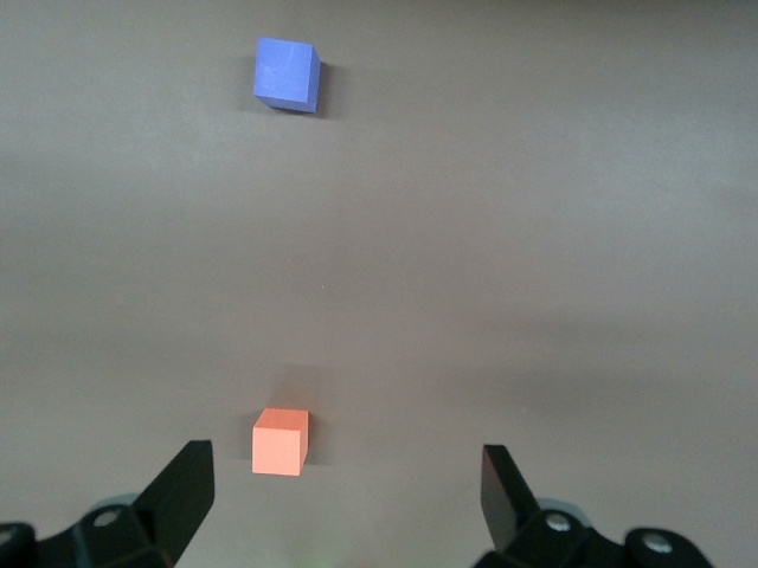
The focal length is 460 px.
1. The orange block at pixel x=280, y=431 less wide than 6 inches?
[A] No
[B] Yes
B
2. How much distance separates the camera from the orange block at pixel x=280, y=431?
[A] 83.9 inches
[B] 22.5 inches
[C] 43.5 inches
B
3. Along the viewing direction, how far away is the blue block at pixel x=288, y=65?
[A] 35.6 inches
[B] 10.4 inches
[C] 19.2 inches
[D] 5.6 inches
C
